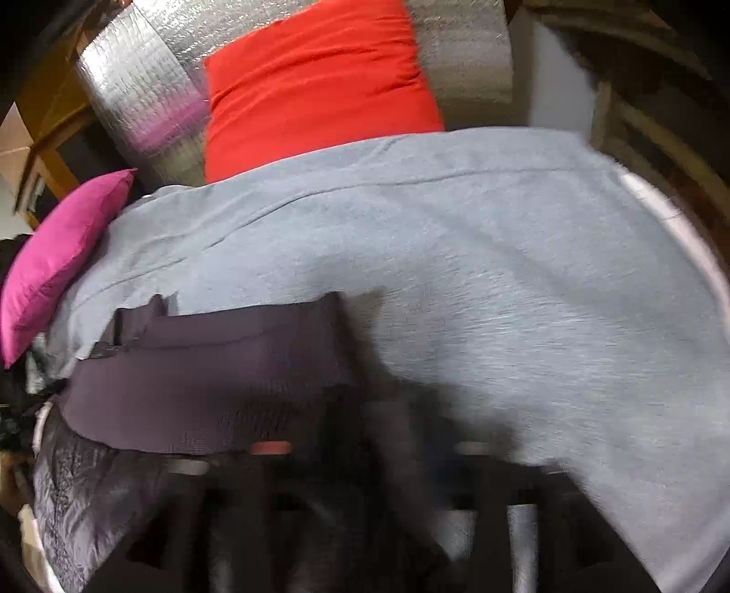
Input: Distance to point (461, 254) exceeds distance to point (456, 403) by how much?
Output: 4.4 centimeters
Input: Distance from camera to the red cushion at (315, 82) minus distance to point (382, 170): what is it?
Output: 6.3 centimeters
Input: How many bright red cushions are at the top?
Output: There is one bright red cushion at the top.
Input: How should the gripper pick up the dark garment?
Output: Pinch a raised fold of the fabric and lift it slowly so it doesn't snag or slip.
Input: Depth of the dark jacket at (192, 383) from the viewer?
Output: 13.7 centimeters
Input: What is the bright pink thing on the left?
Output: It looks like a pink cushion.
